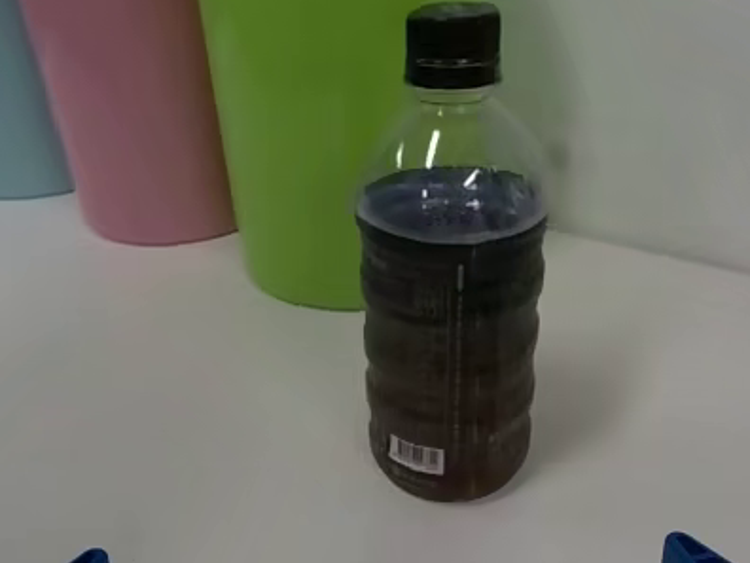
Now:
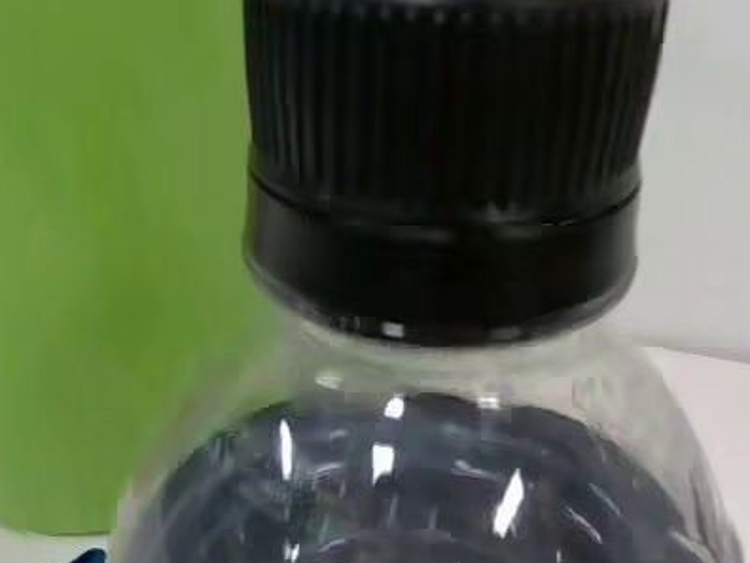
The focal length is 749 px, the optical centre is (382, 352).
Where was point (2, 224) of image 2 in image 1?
[321, 127]
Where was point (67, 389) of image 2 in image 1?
[335, 218]
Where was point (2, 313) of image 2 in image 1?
[313, 173]
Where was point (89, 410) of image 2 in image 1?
[344, 231]
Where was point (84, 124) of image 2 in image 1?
[363, 82]
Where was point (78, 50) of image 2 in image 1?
[366, 49]
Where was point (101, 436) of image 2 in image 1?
[347, 248]
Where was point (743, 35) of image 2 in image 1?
out of view
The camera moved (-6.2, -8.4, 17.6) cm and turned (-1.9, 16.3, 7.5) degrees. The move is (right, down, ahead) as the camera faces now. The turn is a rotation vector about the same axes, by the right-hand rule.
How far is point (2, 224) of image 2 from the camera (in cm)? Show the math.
Same point in image 1: (321, 127)
Lens distortion: small
Without the rotation = (321, 127) rotated by (1.9, -16.3, -7.5) degrees = (60, 107)
Disparity in y = 107 - 224 = -117 px
Pixels from centre = 107 - 352 = -245 px
Depth = (focal length * move down - pixels from centre * move ahead) / disparity = (749 * (-8.4) - (-245) * 17.6) / (-117) = (-6291.6 - (-4312)) / (-117) = -1979.6 / (-117) = 16.9 cm
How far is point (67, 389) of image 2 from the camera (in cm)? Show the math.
Same point in image 1: (335, 218)
Lens distortion: small
Without the rotation = (335, 218) rotated by (1.9, -16.3, -7.5) degrees = (90, 205)
Disparity in y = 205 - 389 = -184 px
Pixels from centre = 205 - 352 = -147 px
Depth = (focal length * move down - pixels from centre * move ahead) / disparity = (749 * (-8.4) - (-147) * 17.6) / (-184) = (-6291.6 - (-2587.2)) / (-184) = -3704.4 / (-184) = 20.1 cm
